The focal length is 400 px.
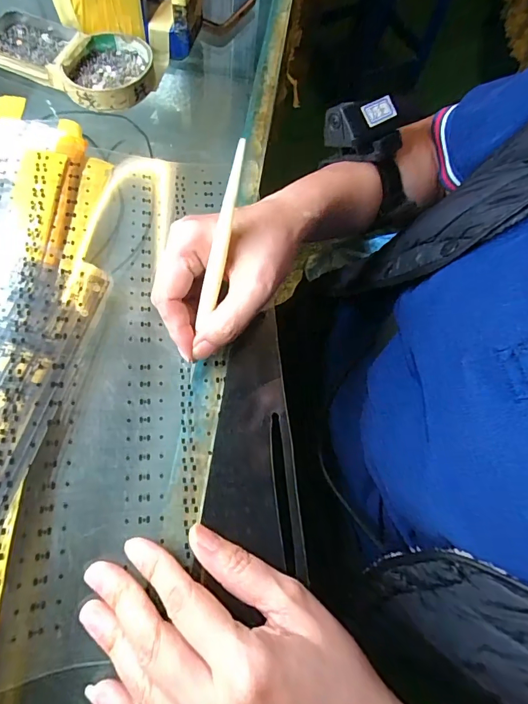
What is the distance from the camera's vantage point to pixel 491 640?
228 millimetres

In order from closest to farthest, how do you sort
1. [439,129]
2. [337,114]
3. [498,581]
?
[498,581]
[337,114]
[439,129]

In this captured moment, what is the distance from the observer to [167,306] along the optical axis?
0.23m

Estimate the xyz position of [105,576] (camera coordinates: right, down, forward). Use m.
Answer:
(-0.087, 0.114, 0.226)

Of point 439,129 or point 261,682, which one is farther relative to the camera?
point 439,129

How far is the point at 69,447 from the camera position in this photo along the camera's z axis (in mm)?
231

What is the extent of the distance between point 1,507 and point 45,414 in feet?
0.16

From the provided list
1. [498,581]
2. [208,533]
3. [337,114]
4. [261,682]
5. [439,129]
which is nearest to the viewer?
[261,682]

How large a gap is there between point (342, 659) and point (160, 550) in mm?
97

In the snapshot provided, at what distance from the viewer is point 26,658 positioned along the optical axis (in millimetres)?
210

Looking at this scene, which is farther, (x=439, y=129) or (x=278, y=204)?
(x=439, y=129)

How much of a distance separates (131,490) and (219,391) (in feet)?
0.26

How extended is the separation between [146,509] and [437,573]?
16.2 centimetres

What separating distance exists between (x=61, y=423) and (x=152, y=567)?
9.1 centimetres

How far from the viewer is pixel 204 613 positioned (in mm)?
207

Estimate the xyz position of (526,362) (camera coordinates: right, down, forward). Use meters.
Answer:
(0.119, 0.000, 0.206)

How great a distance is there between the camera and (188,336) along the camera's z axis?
241mm

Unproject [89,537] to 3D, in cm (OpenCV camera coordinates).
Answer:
(-10.1, 10.0, 23.4)

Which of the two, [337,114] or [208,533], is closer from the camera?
[208,533]

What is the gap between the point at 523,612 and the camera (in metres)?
0.21

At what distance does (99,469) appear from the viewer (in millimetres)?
241

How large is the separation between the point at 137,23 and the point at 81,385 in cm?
34.5

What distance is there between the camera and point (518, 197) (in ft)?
0.72
